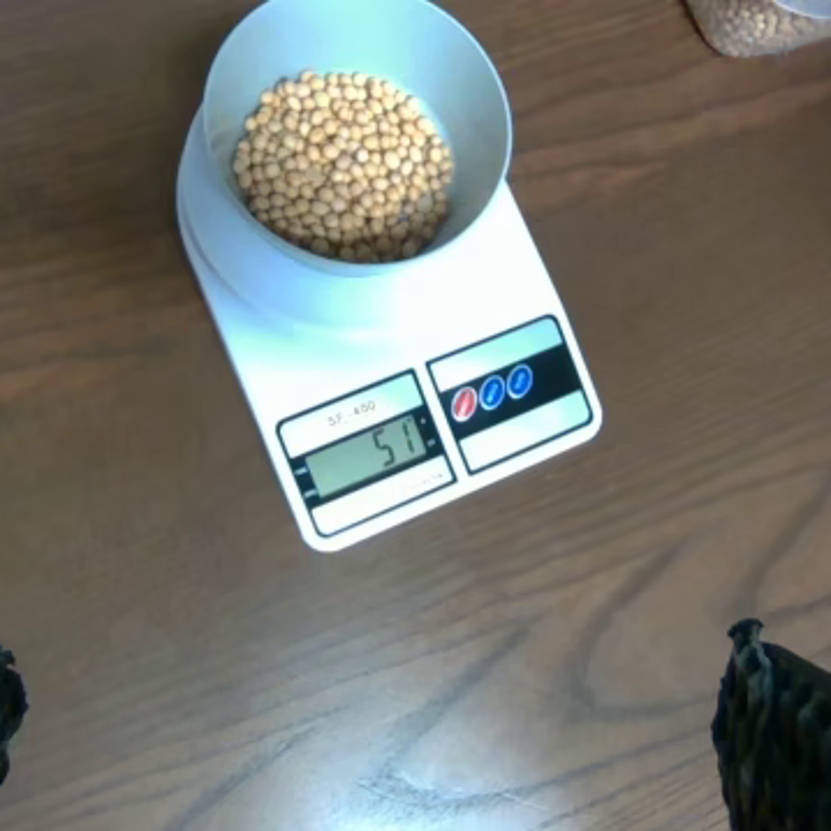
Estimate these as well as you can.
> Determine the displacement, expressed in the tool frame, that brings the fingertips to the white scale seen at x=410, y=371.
right: 0.016 m, down: 0.059 m, forward: 0.243 m
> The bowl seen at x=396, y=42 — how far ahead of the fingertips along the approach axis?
0.283 m
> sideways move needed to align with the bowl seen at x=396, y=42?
right: 0.009 m
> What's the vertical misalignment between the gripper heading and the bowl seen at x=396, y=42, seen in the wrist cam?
up: 0.075 m
